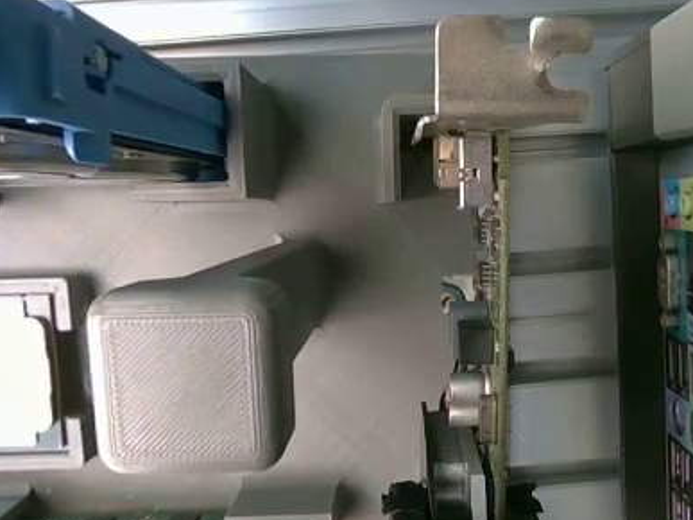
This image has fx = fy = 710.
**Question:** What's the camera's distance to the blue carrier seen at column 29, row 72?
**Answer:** 9.7 centimeters.

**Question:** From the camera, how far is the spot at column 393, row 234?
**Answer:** 24.3 centimeters or so.

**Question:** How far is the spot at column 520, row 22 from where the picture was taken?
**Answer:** About 23.9 centimeters from the camera.

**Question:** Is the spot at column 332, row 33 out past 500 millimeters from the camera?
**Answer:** no

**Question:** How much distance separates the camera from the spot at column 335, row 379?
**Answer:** 24.9 centimeters, roughly.

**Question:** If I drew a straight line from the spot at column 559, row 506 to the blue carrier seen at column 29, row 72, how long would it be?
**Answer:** My estimate is 22.8 centimeters.

